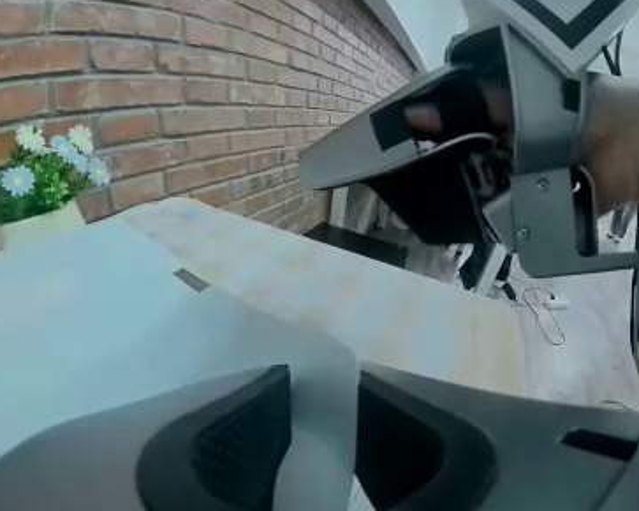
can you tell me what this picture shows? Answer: a close-up gripper view of a pale tabletop next to a brick wall, with a pot of daisy-like flowers on the left and a hand holding another grey gripper device on the right.
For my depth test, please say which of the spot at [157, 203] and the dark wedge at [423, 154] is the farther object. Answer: the spot at [157, 203]
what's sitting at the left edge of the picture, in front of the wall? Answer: it's a bunch of small daisy-like flowers with green leaves in a pale pot.
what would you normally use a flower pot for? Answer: holding plants or flowers
